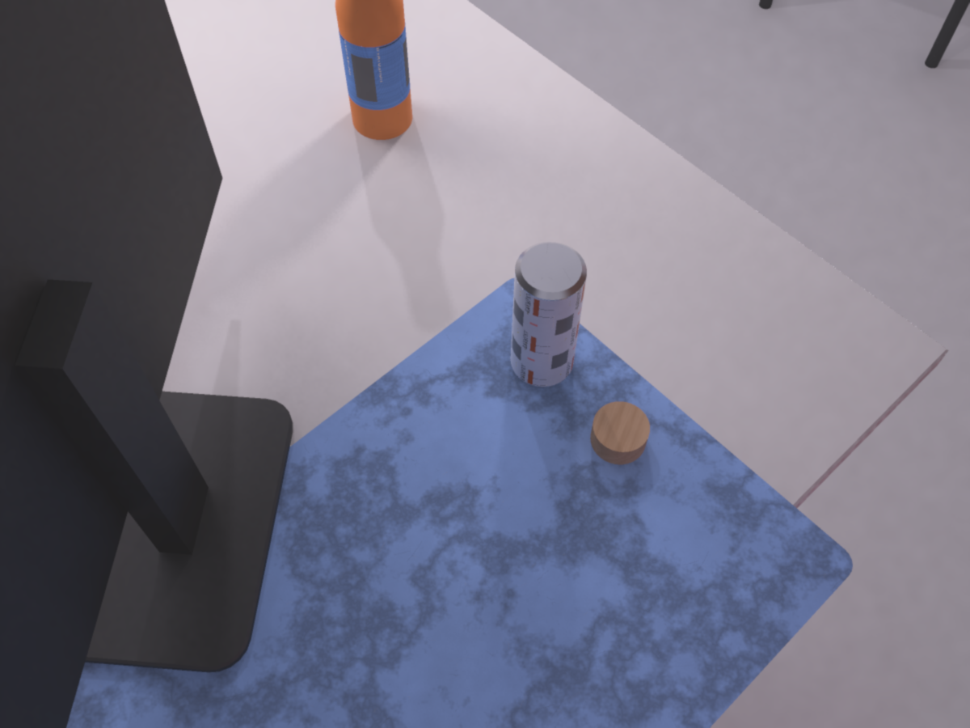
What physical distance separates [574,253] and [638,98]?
1454 mm

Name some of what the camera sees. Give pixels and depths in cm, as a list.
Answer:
- monitor (78, 386): 53.3 cm
- can (546, 312): 73.4 cm

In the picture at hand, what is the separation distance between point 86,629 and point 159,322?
0.712 feet

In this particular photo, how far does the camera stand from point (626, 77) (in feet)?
6.953

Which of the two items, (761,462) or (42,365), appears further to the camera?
(761,462)

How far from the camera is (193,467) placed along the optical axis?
73.4cm

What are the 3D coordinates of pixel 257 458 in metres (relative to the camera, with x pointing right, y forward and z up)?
(-0.179, 0.786, -0.074)

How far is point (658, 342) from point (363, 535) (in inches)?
11.79

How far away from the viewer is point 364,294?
0.882 meters

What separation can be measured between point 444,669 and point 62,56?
1.531ft

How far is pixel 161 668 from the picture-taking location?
0.709 meters

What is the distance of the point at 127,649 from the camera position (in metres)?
0.708

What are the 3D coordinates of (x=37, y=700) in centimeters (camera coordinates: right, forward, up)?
(-25.5, 56.9, -19.2)

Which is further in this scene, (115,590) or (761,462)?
(761,462)

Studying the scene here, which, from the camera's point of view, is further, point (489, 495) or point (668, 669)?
point (489, 495)

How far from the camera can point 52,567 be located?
577mm

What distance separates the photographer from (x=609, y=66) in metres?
2.136

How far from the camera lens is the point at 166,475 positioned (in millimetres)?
679
